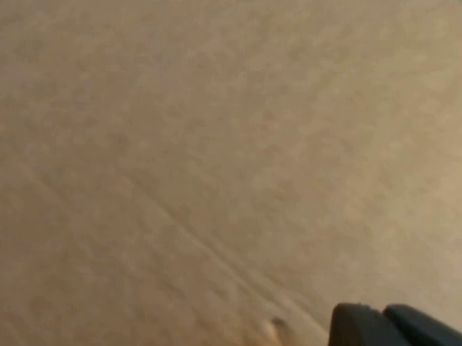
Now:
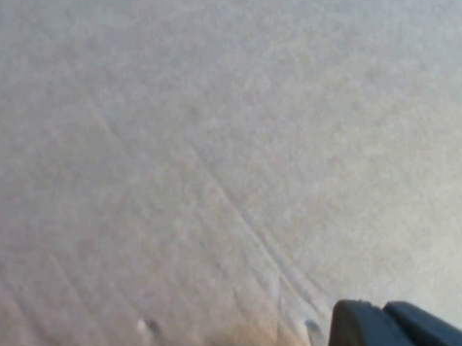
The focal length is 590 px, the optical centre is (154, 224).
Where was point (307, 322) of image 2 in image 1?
[273, 320]
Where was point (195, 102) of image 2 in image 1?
[122, 131]
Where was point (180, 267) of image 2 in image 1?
[134, 299]
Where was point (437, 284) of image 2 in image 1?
[397, 245]
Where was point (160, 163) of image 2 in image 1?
[98, 201]
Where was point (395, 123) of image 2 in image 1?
[327, 95]
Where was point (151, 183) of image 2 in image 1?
[91, 223]
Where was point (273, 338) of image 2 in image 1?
[241, 345]
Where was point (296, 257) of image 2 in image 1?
[248, 257]
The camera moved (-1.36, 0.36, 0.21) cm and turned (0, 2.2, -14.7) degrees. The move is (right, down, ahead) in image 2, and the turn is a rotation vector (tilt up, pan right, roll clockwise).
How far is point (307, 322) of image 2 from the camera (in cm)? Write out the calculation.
In image 1: (273, 320)
Lens distortion: small
With the camera's turn undone = (273, 320) rotated by (0, -2.2, 14.7) degrees = (222, 343)
Parallax in x = 222 − 307 = -85 px
Pixels from centre = 222 − 154 = 68 px
Depth = (focal length × move right − pixels from centre × move ahead) ÷ parallax = (590 × (-1.36) − 68 × 0.21) ÷ (-85) = (-802.4 − 14.28) ÷ (-85) = -816.68 ÷ (-85) = 9.6 cm
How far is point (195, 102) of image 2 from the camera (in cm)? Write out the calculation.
In image 1: (122, 131)
Lens distortion: small
With the camera's turn undone = (122, 131) rotated by (0, -2.2, 14.7) degrees = (124, 123)
Parallax in x = 124 − 195 = -71 px
Pixels from centre = 124 − 154 = -30 px
Depth = (focal length × move right − pixels from centre × move ahead) ÷ parallax = (590 × (-1.36) − (-30) × 0.21) ÷ (-71) = (-802.4 − (-6.3)) ÷ (-71) = -796.1 ÷ (-71) = 11.2 cm
